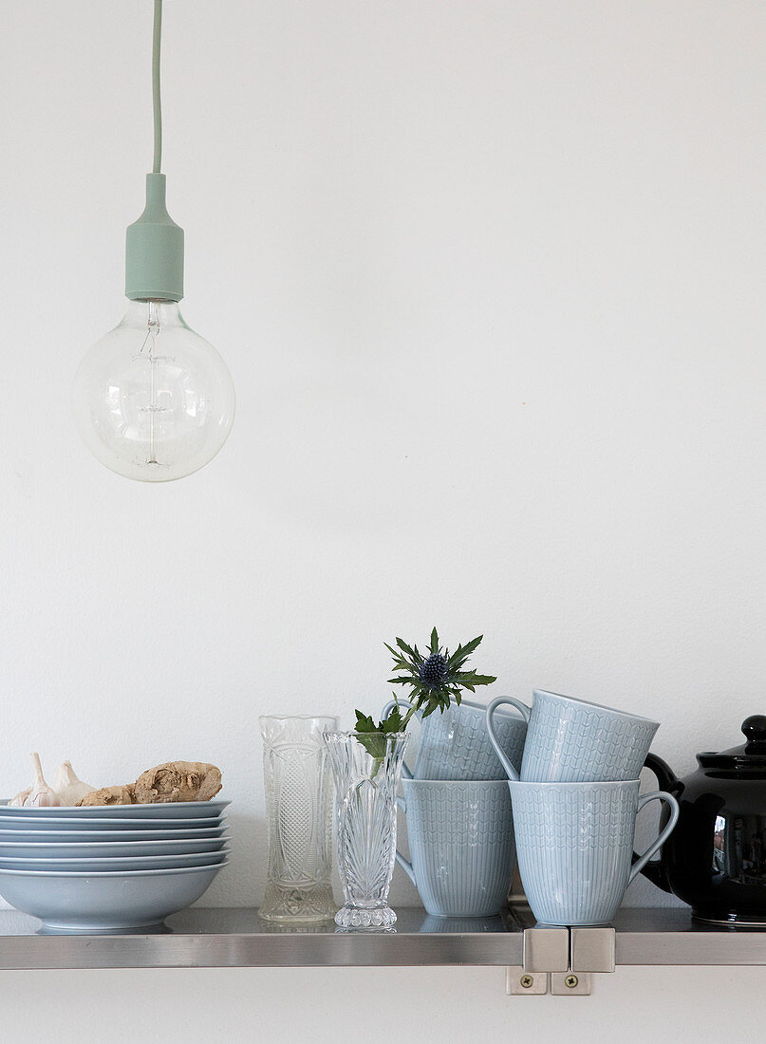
### distance from camera to the ginger root at pixel (161, 785) in metres? A rough figure will do. Just the number.
1.3

### Give me the depth of the clear glass vase at pixel (297, 820). I need it in metres. A rough figure will do. Just the number.
1.3

### Along the viewing direction, how far away is the clear light bulb at pixel (154, 397) in metres? A rough figure will do. Just the number.
1.2

